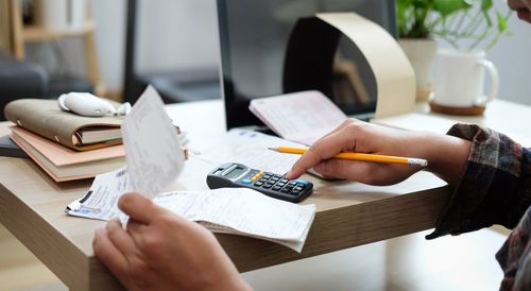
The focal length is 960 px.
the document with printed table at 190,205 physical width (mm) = 86
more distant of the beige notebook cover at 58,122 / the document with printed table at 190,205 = beige notebook cover
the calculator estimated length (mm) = 124
